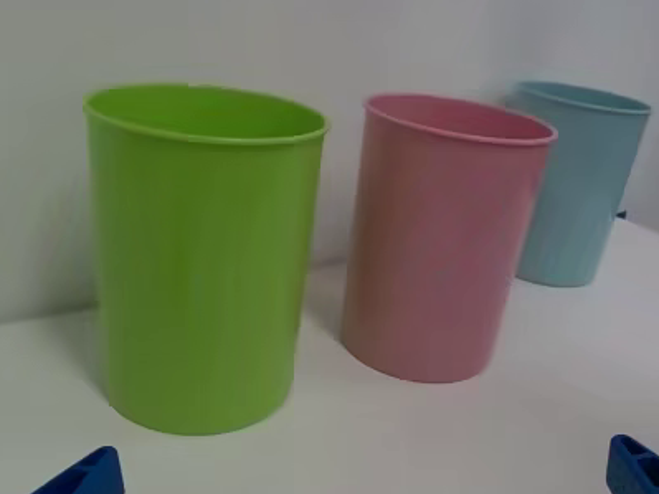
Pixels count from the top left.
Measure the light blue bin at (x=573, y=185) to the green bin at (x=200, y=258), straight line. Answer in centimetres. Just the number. 49.1
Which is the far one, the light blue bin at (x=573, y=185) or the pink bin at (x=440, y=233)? light blue bin
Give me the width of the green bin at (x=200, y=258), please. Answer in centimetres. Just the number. 14.2
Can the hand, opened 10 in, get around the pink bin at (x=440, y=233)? yes
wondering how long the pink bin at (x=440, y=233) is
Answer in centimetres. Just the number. 26.6
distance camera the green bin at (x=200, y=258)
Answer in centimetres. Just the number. 40.5
